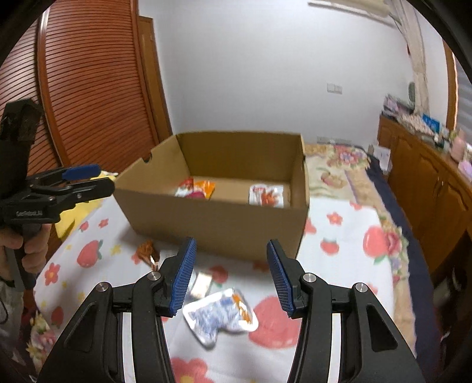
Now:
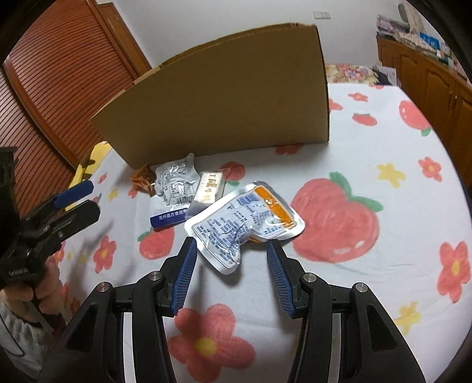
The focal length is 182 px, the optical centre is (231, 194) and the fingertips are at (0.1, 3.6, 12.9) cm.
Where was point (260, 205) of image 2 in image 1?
[233, 308]
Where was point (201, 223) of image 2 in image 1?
[194, 311]
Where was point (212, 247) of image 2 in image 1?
[199, 328]
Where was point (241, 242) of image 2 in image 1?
[218, 329]
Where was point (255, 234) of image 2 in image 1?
[227, 327]
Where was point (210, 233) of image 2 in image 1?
[199, 319]
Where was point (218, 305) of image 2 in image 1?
[198, 359]
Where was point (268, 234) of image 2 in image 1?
[235, 327]
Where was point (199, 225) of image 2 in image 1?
[193, 312]
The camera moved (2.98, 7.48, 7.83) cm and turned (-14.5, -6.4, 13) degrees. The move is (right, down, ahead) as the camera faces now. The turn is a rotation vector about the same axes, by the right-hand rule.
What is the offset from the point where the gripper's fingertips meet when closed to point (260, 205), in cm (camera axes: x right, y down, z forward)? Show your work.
Match in image 1: (233, 308)
Lens distortion: too large to triangulate
Depth by eye ≈ 14.2 cm
Right of the camera = (x − centre x) × depth / focal length = (260 − 231) × 14.2 / 182 = 2.3 cm
Down from the camera = (y − centre y) × depth / focal length = (205 − 194) × 14.2 / 182 = 0.9 cm
From the fingertips = (right, down, depth) − fingertips = (2.3, 0.9, 14.2) − (0.1, 3.6, 12.9) = (2.2, -2.7, 1.3) cm
If I closed now, would that point be between the fingertips? no
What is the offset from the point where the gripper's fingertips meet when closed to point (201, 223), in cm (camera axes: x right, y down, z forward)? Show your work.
Match in image 1: (194, 311)
Lens distortion: noticeable, but triangulation still works here
Corrected for the turn = (194, 311) rotated by (14.5, 6.4, -13) degrees = (237, 256)
Disparity in x = 237 − 201 = 36 px
Pixels from centre = 237 − 231 = 6 px
Depth = (focal length × move right − pixels from centre × move ahead) / disparity = (182 × 2.98 − 6 × 7.83) / 36 = (542.36 − 46.98) / 36 = 495.38 / 36 = 13.8 cm
Right of the camera = (x − centre x) × depth / focal length = (201 − 231) × 13.8 / 182 = -2.3 cm
Down from the camera = (y − centre y) × depth / focal length = (223 − 194) × 13.8 / 182 = 2.2 cm
From the fingertips = (right, down, depth) − fingertips = (-2.3, 2.2, 13.8) − (0.1, 3.6, 12.9) = (-2.4, -1.4, 0.9) cm
If I closed now, would that point be between the fingertips? maybe
